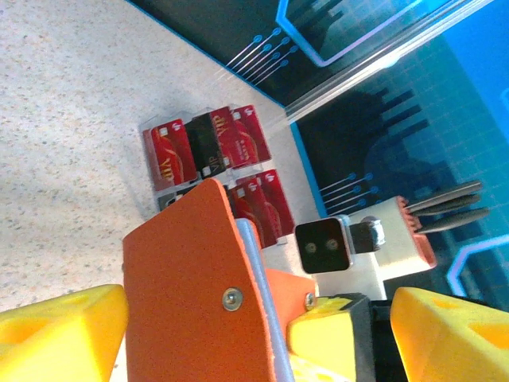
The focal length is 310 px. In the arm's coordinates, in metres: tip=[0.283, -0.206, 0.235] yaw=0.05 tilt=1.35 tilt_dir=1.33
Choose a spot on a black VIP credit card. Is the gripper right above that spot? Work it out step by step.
Black VIP credit card: pixel (209, 159)
Going straight down, the gripper lands: left of the picture
Offset right in the picture ≈ 0.096 m
Offset up in the picture ≈ 0.255 m
Picture right, in the arm's axes = (cos(yaw), sin(yaw)) = (cos(0.05), sin(0.05)) = (0.999, 0.050)
Picture up, in the arm's axes = (-sin(yaw), cos(yaw)) = (-0.050, 0.999)
Move = offset right · picture right + offset up · picture up = 0.096 · (0.999, 0.050) + 0.255 · (-0.050, 0.999) = (0.083, 0.260) m
New position = tip + move = (0.283, -0.206) + (0.083, 0.260) = (0.366, 0.054) m
Distance to move = √(0.083² + 0.260²) = 0.273 m
Lined up (within 0.02 m)? 0.273 ≥ 0.02, so no
